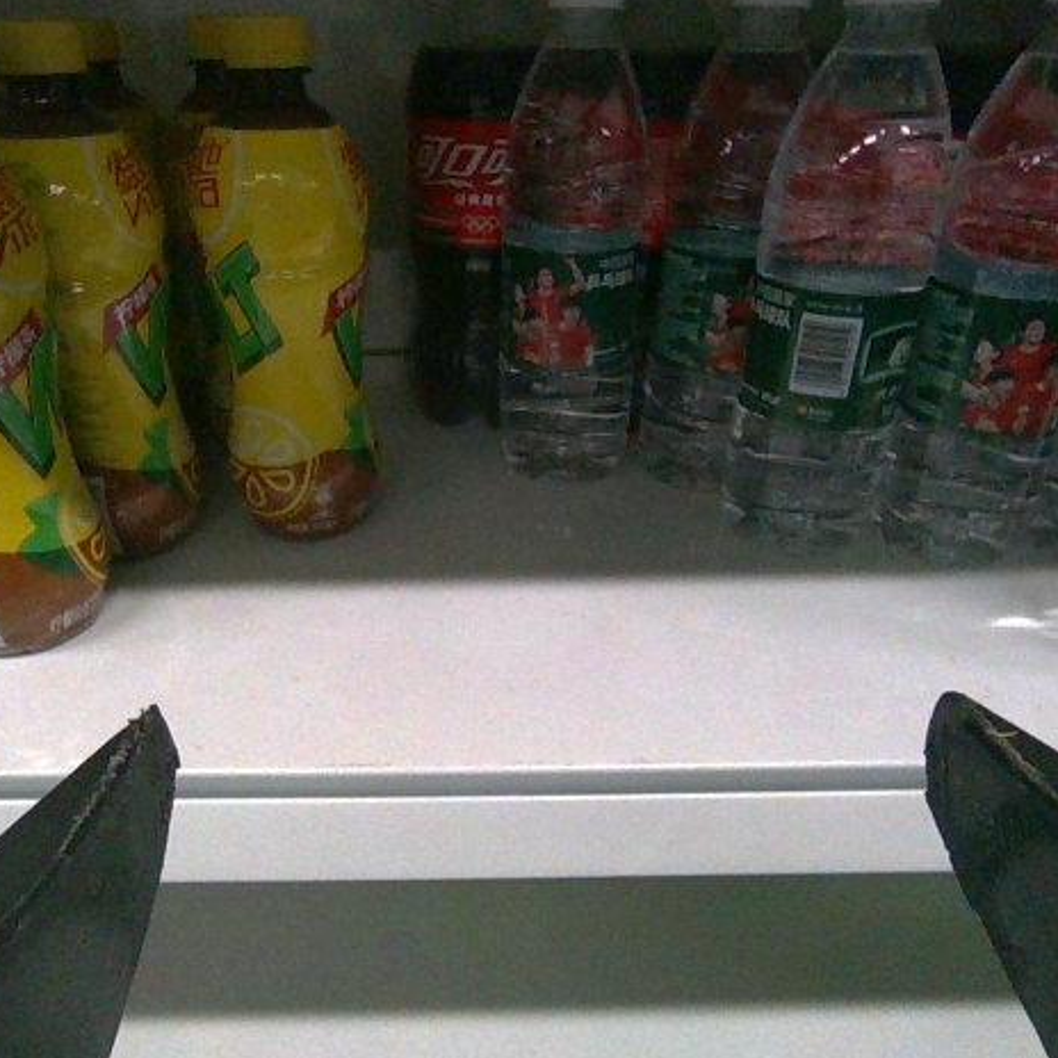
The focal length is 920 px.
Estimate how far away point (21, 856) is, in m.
0.08
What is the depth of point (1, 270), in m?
0.27
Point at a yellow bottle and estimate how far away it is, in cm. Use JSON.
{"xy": [90, 185], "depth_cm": 31.3}
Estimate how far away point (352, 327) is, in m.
0.37
